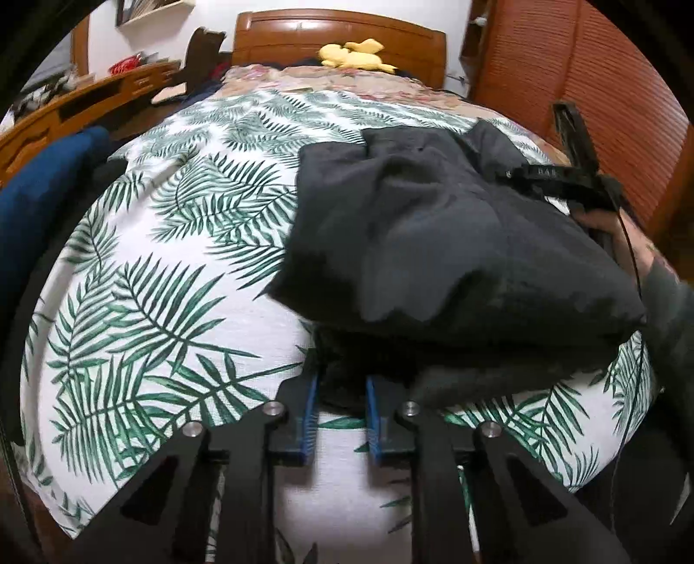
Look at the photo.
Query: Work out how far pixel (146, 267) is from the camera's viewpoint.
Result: Roughly 16.5 centimeters.
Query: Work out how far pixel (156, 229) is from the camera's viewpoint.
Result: Roughly 20.7 centimeters.
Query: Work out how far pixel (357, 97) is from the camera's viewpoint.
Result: Roughly 70.3 centimeters.
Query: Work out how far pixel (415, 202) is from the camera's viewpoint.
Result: Roughly 9.7 centimeters.
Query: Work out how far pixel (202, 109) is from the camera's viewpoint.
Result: Roughly 57.9 centimeters.
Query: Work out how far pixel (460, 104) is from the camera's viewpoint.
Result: Roughly 99.9 centimeters.
